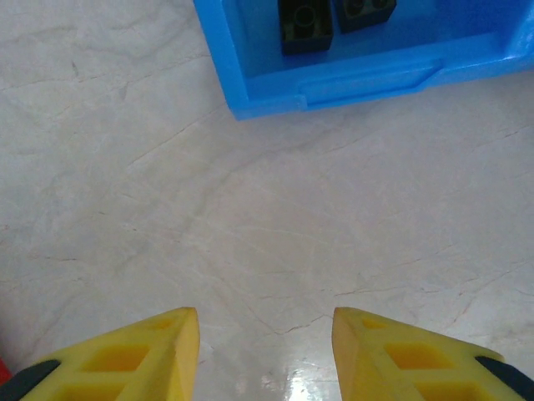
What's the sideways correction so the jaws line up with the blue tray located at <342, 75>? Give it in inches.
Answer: right by 1.6 inches
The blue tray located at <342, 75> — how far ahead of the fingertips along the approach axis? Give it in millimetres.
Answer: ~112 millimetres
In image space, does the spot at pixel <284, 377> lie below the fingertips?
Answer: yes
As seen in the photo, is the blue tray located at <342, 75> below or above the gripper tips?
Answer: above
